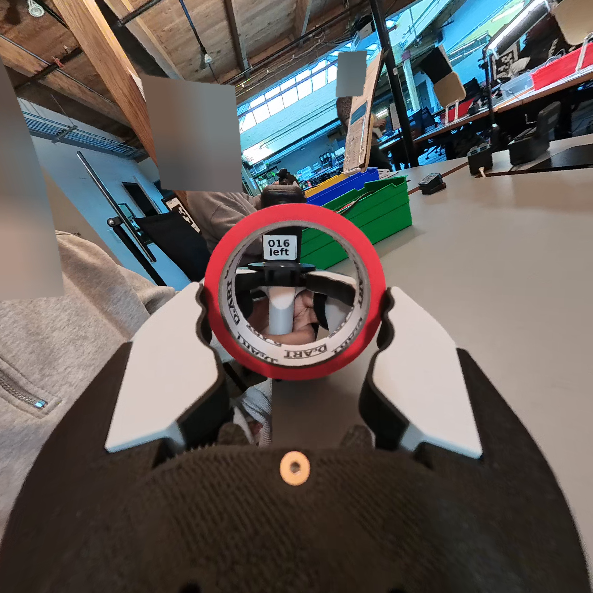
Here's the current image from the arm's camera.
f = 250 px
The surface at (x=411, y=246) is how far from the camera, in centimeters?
45.6
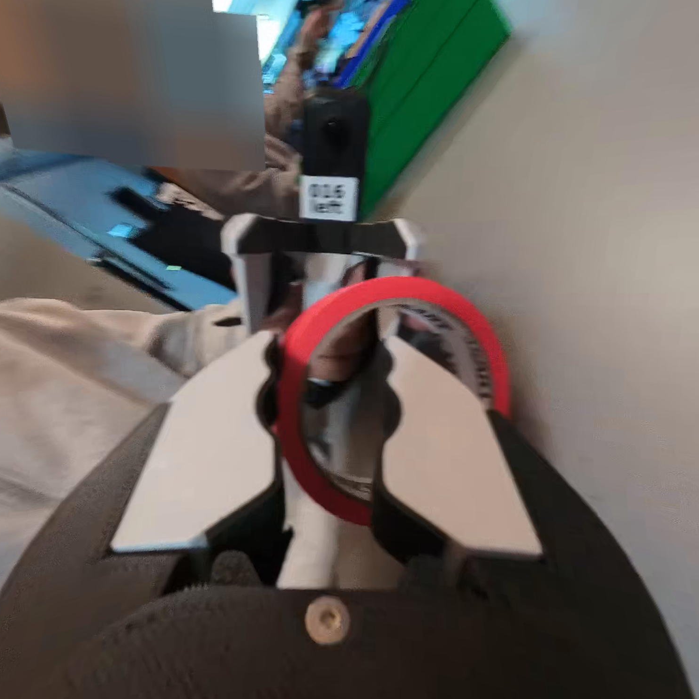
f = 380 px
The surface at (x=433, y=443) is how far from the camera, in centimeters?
8.5
